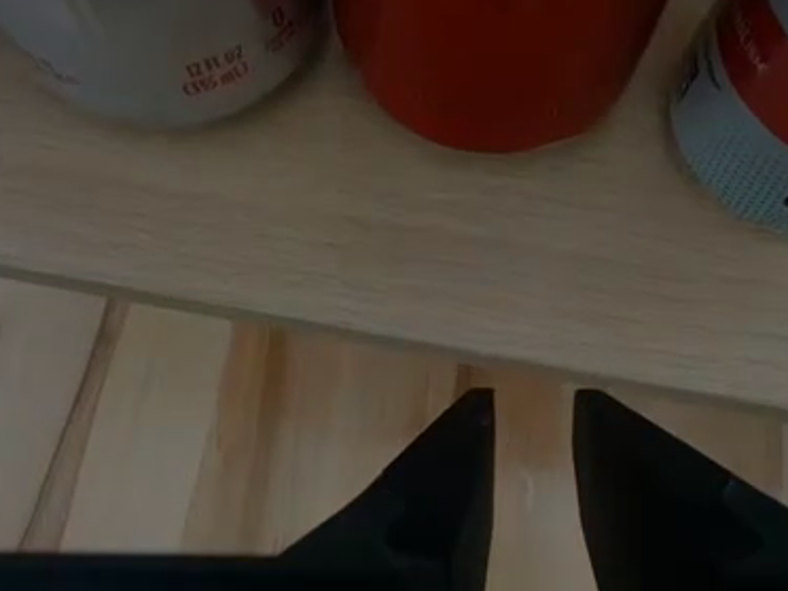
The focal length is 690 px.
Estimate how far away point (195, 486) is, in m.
0.260
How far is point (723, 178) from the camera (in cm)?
13.9
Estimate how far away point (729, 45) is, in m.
0.121
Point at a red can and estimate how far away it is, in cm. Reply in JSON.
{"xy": [498, 9], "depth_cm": 10.3}
